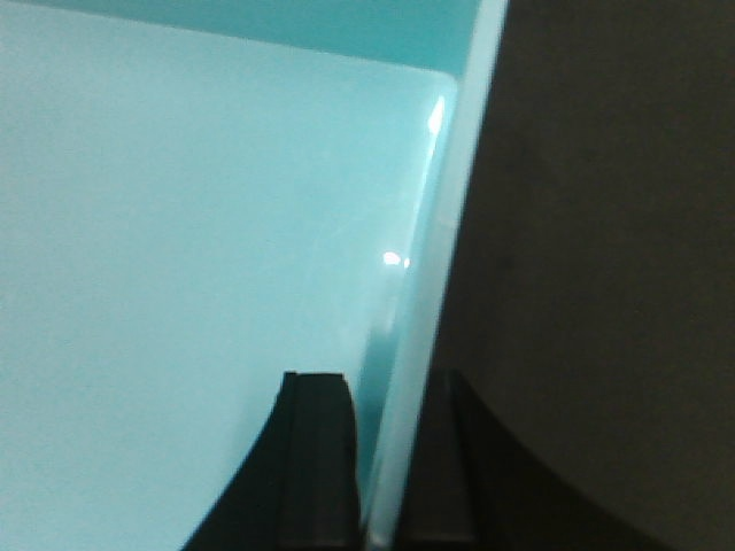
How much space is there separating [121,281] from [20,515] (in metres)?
0.08

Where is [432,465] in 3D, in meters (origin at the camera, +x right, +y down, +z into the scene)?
(0.010, 0.031, 0.085)

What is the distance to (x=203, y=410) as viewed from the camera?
19.6 centimetres

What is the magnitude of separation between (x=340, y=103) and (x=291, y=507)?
0.16m

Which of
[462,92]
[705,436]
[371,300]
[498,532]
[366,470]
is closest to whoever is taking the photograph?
[498,532]

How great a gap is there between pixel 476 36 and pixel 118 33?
0.442ft

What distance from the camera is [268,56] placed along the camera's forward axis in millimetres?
205

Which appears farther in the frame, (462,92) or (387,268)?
(387,268)

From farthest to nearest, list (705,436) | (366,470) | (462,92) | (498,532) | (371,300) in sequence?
(705,436)
(371,300)
(462,92)
(366,470)
(498,532)

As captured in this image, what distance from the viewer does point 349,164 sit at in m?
0.20

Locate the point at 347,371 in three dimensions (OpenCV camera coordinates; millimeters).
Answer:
(-7, 41, 202)

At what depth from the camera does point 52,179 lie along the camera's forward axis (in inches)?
7.95

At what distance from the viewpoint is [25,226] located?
20.0 cm

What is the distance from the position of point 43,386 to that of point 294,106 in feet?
0.42

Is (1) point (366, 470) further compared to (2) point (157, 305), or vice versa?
(2) point (157, 305)

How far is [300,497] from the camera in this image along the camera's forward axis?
7.7 centimetres

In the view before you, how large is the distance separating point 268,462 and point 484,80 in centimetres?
10.9

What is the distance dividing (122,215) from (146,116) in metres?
0.04

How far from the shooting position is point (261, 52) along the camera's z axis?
20.6 cm

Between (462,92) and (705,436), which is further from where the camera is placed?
(705,436)

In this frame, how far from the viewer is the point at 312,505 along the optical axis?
2.98 inches

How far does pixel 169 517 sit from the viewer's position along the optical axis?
188mm

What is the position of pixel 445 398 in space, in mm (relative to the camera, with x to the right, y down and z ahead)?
(14, 26, 102)
